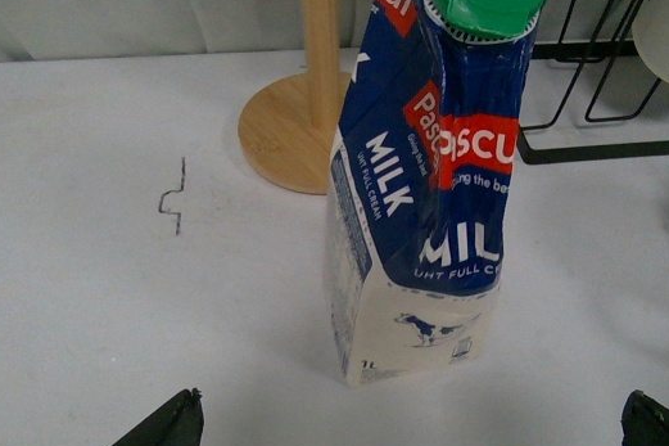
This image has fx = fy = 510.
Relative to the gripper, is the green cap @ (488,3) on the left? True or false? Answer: false
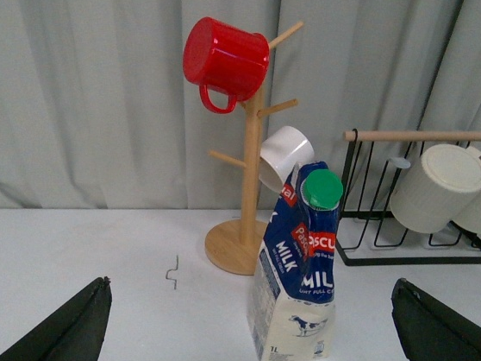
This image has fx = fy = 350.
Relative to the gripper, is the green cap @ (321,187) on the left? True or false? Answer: false
